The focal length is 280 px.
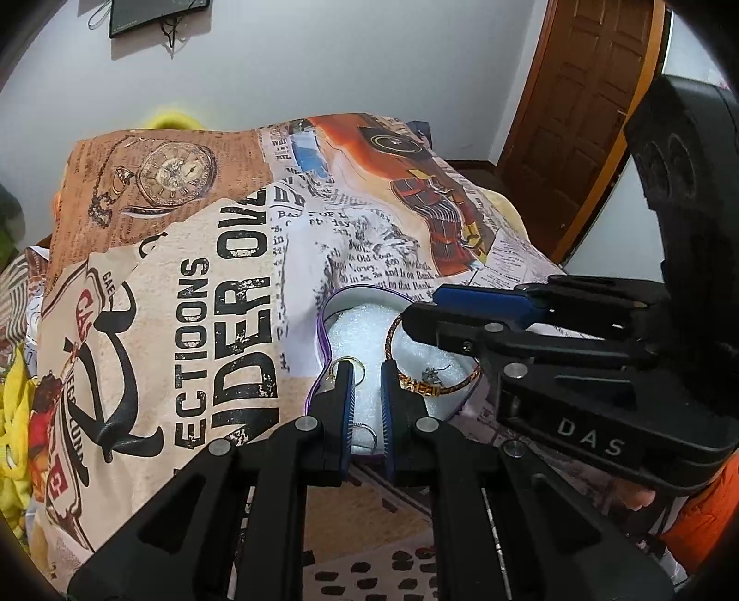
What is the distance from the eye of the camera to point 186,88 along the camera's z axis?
0.702 metres

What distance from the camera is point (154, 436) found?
10.9cm

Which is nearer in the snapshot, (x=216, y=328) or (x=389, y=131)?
(x=216, y=328)

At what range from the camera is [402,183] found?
42.5cm

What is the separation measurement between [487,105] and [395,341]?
79.15 inches

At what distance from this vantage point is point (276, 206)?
233 mm

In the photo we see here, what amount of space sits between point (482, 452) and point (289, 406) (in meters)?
0.113

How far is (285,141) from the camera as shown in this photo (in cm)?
51.6

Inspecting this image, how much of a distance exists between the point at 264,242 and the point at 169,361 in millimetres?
116

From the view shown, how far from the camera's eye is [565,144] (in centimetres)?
127.9

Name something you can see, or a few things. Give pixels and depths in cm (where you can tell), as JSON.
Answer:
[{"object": "wooden door", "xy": [578, 116], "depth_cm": 110.6}, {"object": "braided brown bracelet", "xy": [418, 385]}, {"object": "newspaper-print cloth", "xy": [208, 301], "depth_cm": 17.4}, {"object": "small silver ring", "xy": [370, 435]}, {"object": "gold hoop", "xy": [363, 372]}, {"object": "heart-shaped purple box", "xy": [324, 319], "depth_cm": 16.2}]

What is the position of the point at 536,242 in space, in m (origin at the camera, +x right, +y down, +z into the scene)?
(0.991, -0.335, 1.468)

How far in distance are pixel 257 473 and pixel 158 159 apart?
45.6 cm

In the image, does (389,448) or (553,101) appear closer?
(389,448)

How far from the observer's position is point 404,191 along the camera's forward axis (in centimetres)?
40.4

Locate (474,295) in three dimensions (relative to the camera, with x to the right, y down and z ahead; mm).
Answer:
(52, -1, 134)

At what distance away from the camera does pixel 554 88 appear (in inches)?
44.98
